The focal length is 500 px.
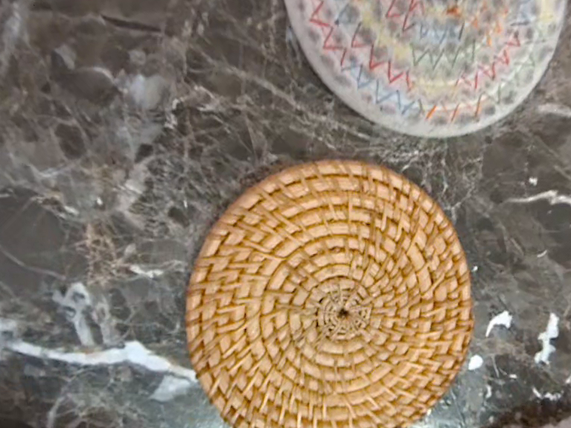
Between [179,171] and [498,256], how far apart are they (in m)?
0.124

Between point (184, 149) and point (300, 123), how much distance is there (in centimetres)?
4.0

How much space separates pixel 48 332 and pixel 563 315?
0.639 feet

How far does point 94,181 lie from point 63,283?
34 mm

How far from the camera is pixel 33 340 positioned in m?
0.188

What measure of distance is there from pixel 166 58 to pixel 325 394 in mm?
124

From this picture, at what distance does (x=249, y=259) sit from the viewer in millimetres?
182

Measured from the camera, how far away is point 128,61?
0.178 metres

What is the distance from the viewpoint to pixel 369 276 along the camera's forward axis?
186 mm

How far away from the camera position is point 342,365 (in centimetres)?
18.8

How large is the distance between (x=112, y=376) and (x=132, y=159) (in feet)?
0.234

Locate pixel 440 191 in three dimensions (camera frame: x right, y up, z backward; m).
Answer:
(0.060, 0.008, -0.186)

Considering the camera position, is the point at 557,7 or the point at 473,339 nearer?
the point at 557,7

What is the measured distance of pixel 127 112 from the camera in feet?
0.590

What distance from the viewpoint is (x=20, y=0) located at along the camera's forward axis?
17.5 centimetres

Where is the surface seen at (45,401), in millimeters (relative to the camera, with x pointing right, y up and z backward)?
(-79, -61, -190)

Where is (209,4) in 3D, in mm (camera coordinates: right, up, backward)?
(-23, 64, -176)

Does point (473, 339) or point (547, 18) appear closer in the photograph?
point (547, 18)

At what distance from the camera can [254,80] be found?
0.180 meters

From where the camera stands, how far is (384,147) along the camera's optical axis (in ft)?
0.604
